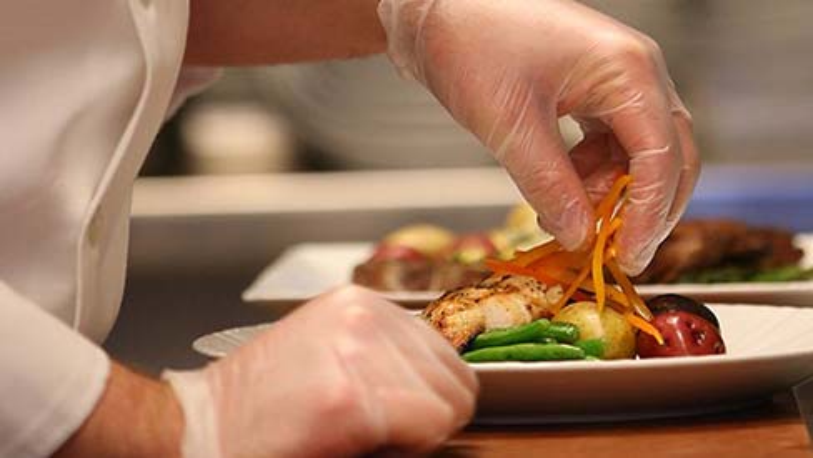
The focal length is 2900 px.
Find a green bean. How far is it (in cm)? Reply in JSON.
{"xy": [525, 353], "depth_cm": 150.8}
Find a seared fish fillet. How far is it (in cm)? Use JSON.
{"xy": [490, 307], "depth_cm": 155.3}
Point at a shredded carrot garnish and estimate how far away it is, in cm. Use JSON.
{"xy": [587, 267], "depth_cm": 158.8}
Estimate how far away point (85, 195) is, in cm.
144.3
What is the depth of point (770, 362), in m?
1.446
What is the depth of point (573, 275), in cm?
159.6
